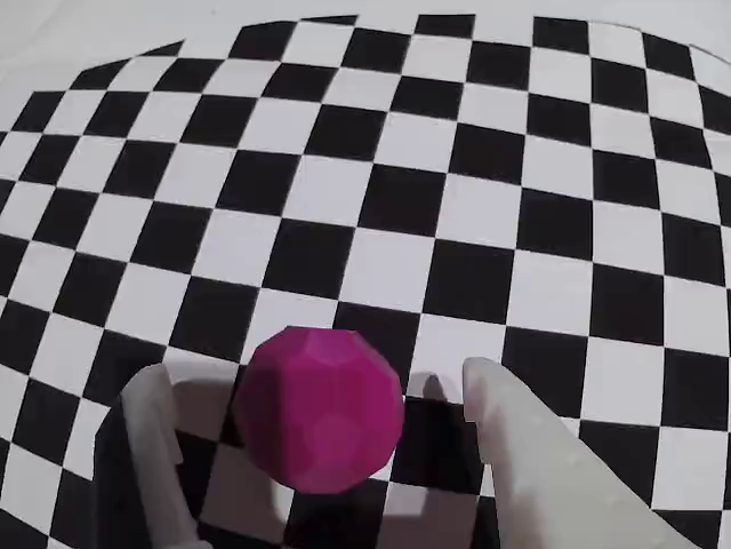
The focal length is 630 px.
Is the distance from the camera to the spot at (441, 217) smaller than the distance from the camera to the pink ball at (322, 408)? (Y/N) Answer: N
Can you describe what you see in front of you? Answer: A bright magenta, faceted object sits between two pale gripper fingers at the bottom of the view. Beneath it is a black-and-white checkered surface that fills most of the scene. A plain whitish area shows along the top edge.
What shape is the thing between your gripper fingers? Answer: It is roughly round, with flat facets.
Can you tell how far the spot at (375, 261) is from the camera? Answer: 153 millimeters
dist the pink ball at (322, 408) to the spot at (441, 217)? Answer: 68 millimeters
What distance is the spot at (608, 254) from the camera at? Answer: 153 millimeters
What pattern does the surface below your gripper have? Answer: It has a checkerboard pattern.
